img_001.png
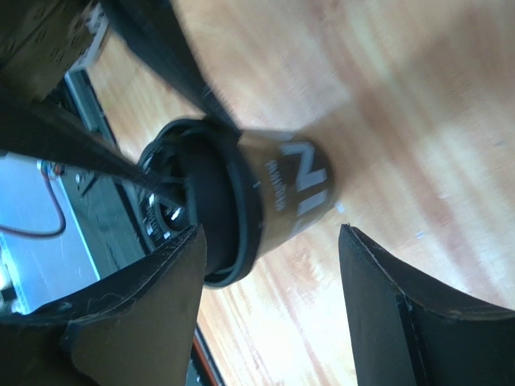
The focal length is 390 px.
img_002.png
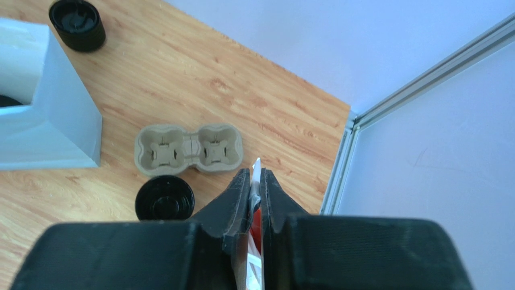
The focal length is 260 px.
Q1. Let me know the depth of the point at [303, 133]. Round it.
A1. ~27 inches

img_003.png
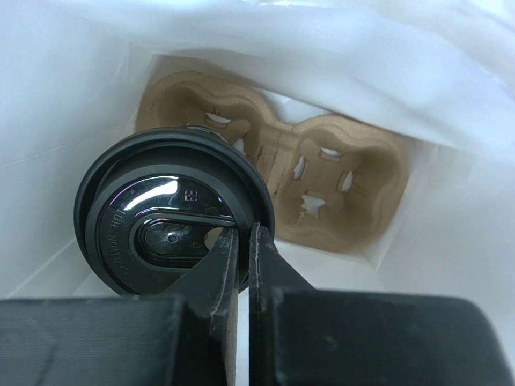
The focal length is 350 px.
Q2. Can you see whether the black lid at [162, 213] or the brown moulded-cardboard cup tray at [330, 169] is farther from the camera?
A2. The brown moulded-cardboard cup tray

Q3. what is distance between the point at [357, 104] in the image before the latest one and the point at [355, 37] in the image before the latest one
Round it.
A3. ~9 inches

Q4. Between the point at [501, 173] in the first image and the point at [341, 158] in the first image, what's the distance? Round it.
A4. ~4 inches

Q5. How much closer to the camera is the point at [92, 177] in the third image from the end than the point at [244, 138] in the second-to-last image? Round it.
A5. 6 inches

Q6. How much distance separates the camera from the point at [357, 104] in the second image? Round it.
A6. ~29 inches

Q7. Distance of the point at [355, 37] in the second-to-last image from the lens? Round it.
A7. ~23 inches

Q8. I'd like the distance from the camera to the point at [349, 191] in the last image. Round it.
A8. ~13 inches

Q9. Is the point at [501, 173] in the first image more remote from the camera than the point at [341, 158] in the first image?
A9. No

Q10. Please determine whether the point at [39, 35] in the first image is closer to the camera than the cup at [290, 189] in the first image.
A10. Yes

